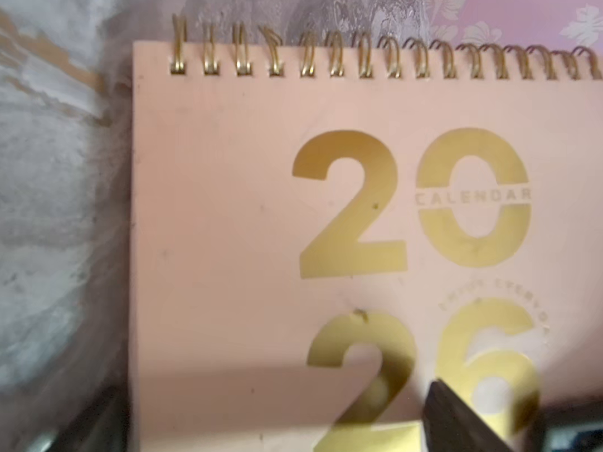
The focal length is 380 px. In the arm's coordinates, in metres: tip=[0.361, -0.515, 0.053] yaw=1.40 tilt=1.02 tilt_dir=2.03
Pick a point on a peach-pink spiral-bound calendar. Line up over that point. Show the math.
Peach-pink spiral-bound calendar: pixel (391, 207)
Spot straight below the gripper: (278, 400)
Offset right in the picture ≈ 0.024 m
Offset up in the picture ≈ 0.047 m
Picture right, in the arm's axes = (cos(yaw), sin(yaw)) = (cos(1.40), sin(1.40)) = (0.170, 0.985)
Picture up, in the arm's axes = (-sin(yaw), cos(yaw)) = (-0.985, 0.170)
Move = offset right × picture right + offset up × picture up = 0.024 × (0.170, 0.985) + 0.047 × (-0.985, 0.170) = (-0.042, 0.032) m
New position = tip + move = (0.361, -0.515) + (-0.042, 0.032) = (0.319, -0.483) m
Distance to move = √((-0.042)² + 0.032²) = 0.053 m
Lined up before moving (within 0.02 m)? 0.053 ≥ 0.02, so no
